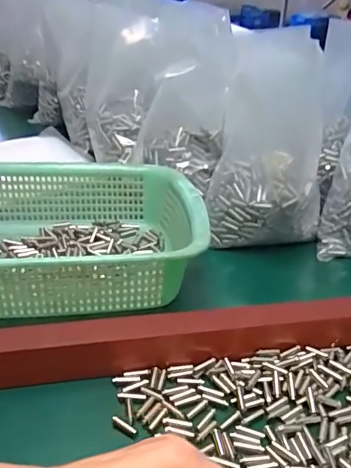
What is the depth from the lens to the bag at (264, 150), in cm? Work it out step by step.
Opposite edges: (268, 29), (261, 244)
Real size across the line of sight ≈ 24.4 cm
Size in pixels = √((268 - 261)² + (244 - 29)²) = 215 px
Focal length ≈ 470 px
Depth = focal length × real size / size in pixels = 470 × 24.4 / 215 = 53.3 cm
